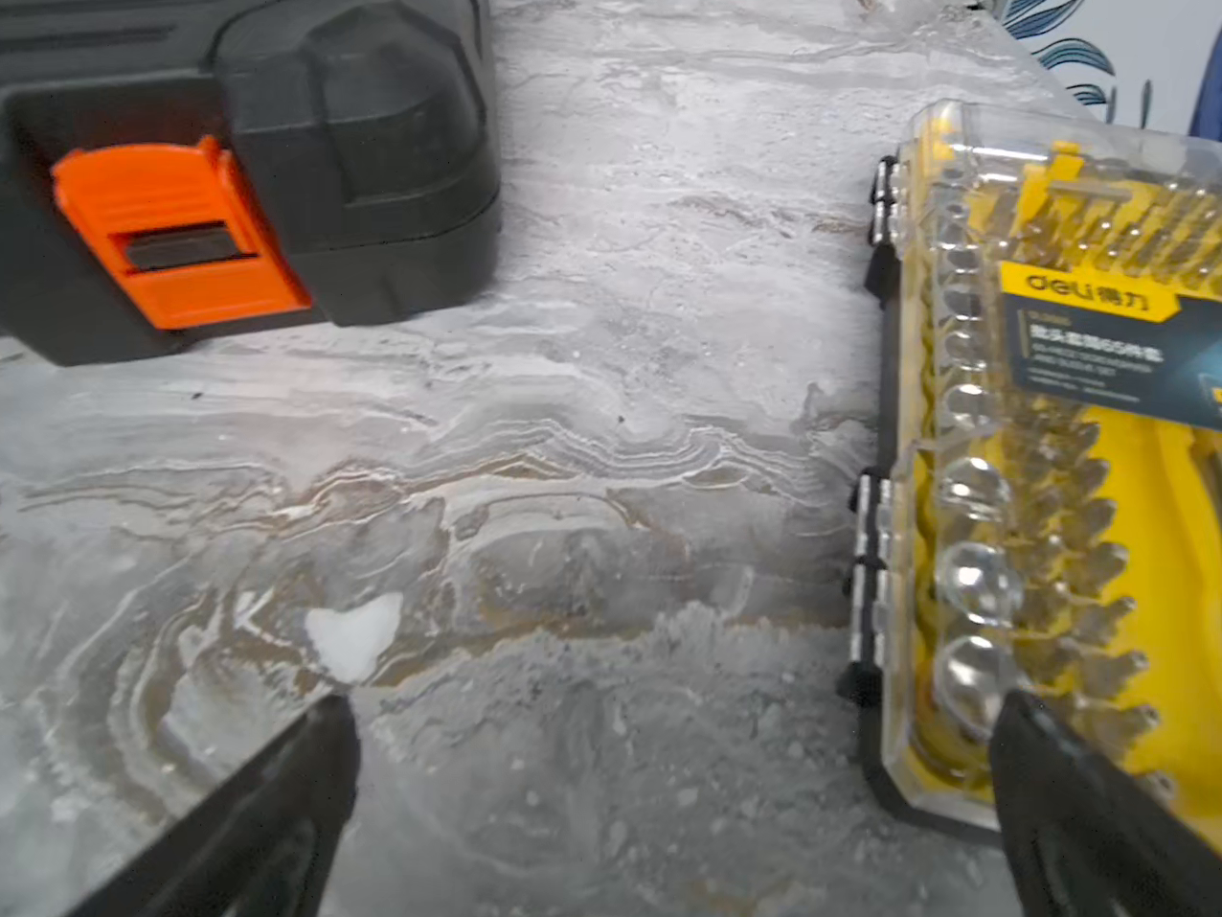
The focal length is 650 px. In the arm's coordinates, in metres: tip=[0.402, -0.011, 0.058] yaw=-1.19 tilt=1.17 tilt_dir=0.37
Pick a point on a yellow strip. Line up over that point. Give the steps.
Yellow strip: pixel (1083, 290)
Where the gripper would land: (676, 802)
Error right in the picture ~ 0.111 m
Error up in the picture ~ 0.112 m
Picture right, in the arm's axes = (cos(yaw), sin(yaw)) = (cos(-1.19), sin(-1.19)) = (0.372, -0.928)
Picture up, in the arm's axes = (-sin(yaw), cos(yaw)) = (0.928, 0.372)
Move = error right * picture right + error up * picture up = 0.111 * (0.372, -0.928) + 0.112 * (0.928, 0.372) = (0.145, -0.061) m
Target = tip + move = (0.402, -0.011) + (0.145, -0.061) = (0.547, -0.072) m
Length of the move = sqrt(0.145**2 + (-0.061)**2) = 0.157 m
Lined up to begin with (within 0.02 m)? 0.157 >= 0.02, so no
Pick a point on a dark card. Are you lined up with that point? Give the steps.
Dark card: pixel (1172, 371)
Where the gripper would land: (676, 802)
Error right in the picture ~ 0.125 m
Error up in the picture ~ 0.086 m
Picture right, in the arm's axes = (cos(yaw), sin(yaw)) = (cos(-1.19), sin(-1.19)) = (0.372, -0.928)
Picture up, in the arm's axes = (-sin(yaw), cos(yaw)) = (0.928, 0.372)
Move = error right * picture right + error up * picture up = 0.125 * (0.372, -0.928) + 0.086 * (0.928, 0.372) = (0.126, -0.084) m
Target = tip + move = (0.402, -0.011) + (0.126, -0.084) = (0.528, -0.095) m
Length of the move = sqrt(0.126**2 + (-0.084)**2) = 0.151 m
Lined up (within 0.02 m)? 0.151 >= 0.02, so no
